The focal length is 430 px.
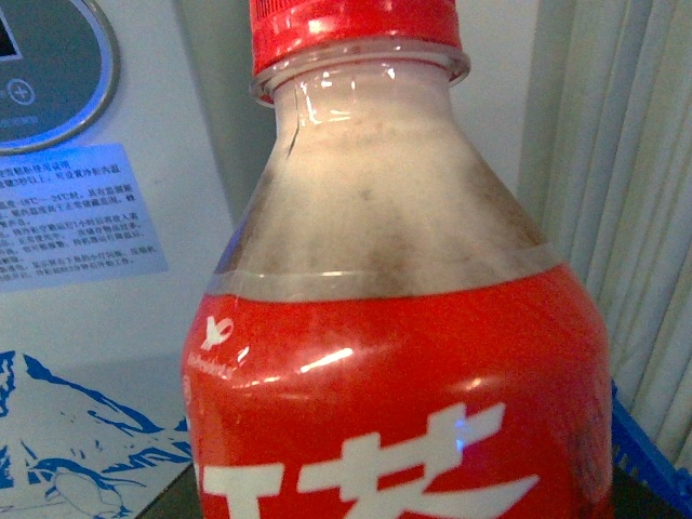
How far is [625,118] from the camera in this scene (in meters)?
0.469

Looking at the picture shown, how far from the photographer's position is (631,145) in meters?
0.466

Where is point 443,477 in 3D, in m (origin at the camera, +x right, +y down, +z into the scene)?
(0.014, 0.031, 0.062)

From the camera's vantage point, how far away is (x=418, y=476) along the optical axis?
62 mm

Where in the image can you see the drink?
(400, 358)

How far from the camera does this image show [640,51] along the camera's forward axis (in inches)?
16.98

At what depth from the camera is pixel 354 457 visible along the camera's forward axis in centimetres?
6.1

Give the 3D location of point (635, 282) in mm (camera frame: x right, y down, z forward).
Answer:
(329, 21, 487)

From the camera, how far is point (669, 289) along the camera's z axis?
43.8 cm

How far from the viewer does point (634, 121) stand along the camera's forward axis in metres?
0.456

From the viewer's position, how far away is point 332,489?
0.204ft
